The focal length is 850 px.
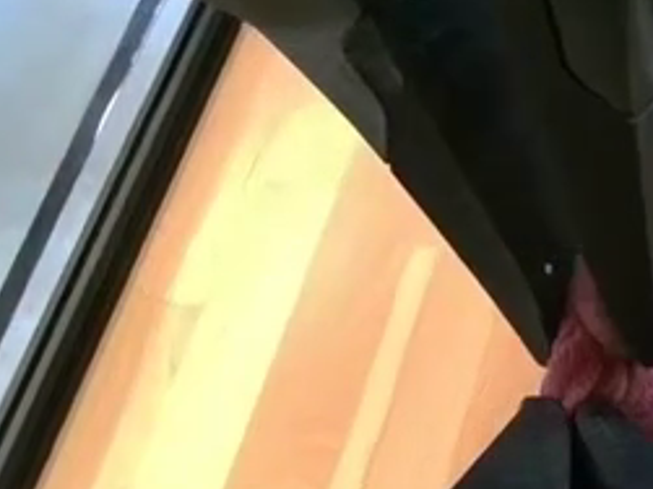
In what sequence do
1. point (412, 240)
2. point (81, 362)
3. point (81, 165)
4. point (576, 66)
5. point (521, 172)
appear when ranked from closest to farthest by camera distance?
1. point (576, 66)
2. point (521, 172)
3. point (412, 240)
4. point (81, 362)
5. point (81, 165)

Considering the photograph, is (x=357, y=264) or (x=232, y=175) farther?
(x=232, y=175)

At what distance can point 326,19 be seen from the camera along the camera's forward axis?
0.325ft

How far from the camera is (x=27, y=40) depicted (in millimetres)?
2521

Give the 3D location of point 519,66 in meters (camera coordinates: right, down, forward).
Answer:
(0.020, -0.019, 0.088)

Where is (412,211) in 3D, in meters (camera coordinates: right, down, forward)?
(0.038, -0.014, 0.364)

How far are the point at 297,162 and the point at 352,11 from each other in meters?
0.316

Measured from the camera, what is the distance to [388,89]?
101 millimetres

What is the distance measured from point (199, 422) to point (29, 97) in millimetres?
2167

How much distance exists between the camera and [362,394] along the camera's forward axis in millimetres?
335

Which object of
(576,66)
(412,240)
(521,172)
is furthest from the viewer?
(412,240)

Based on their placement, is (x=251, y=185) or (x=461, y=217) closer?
(x=461, y=217)

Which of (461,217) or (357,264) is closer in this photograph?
(461,217)

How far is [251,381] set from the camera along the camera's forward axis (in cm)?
36.7

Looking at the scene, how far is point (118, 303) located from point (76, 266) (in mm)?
25

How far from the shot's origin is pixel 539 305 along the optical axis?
0.107 m

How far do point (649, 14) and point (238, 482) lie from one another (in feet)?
0.986

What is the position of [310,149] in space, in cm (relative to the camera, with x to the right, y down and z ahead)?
(-0.5, -4.5, 41.2)

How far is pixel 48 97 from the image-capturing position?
232.9 cm

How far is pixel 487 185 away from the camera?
10.3cm

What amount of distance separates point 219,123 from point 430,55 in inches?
14.26

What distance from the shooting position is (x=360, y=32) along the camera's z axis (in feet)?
0.323

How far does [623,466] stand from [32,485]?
36.9 centimetres
